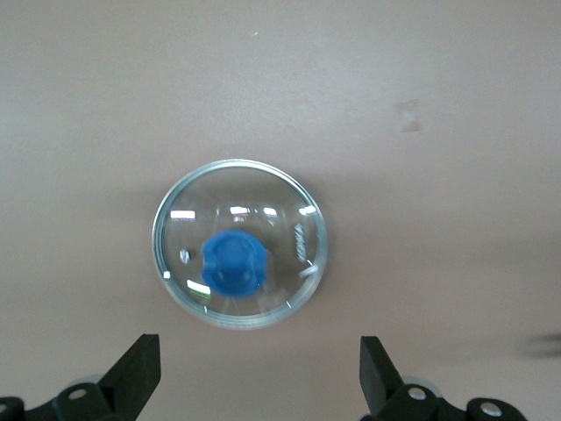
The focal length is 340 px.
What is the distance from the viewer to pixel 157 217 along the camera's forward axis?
0.33 meters

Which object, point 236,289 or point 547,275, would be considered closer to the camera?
point 236,289

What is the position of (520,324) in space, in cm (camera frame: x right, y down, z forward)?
(25.9, 12.1, 36.8)

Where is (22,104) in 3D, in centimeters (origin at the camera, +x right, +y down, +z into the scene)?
(-24.0, -10.1, 31.0)

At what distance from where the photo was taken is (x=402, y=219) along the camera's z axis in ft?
1.12

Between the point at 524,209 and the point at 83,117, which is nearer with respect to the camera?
the point at 83,117

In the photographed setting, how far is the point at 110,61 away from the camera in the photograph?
0.30 metres

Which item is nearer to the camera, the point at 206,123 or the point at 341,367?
the point at 206,123

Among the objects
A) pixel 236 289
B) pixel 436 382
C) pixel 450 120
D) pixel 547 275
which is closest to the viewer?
pixel 236 289

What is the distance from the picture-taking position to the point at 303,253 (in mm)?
342

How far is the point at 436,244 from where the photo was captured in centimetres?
34.7

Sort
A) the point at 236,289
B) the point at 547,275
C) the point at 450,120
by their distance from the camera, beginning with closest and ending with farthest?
the point at 236,289
the point at 450,120
the point at 547,275

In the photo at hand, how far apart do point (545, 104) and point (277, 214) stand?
0.28 m

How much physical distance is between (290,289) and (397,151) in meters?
0.17

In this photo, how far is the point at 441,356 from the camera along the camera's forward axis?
0.37 metres

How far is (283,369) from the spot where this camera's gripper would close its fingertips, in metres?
0.24

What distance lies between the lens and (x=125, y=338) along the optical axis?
0.36m

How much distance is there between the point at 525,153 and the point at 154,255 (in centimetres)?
37.6

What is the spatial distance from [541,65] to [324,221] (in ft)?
0.81

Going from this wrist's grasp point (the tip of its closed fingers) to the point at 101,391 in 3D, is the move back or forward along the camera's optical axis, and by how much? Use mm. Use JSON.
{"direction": "back", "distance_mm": 58}

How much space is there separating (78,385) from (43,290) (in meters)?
0.31

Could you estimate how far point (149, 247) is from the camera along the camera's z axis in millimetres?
342

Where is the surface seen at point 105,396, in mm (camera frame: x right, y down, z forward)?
(-57, 59, 109)

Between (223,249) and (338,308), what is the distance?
0.472 feet

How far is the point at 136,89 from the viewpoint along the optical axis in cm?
31.0

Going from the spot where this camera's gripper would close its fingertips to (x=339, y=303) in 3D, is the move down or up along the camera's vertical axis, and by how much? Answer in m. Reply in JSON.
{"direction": "down", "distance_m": 0.032}

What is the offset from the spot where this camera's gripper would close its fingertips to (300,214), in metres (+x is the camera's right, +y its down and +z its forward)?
(0.027, -0.062, 0.171)
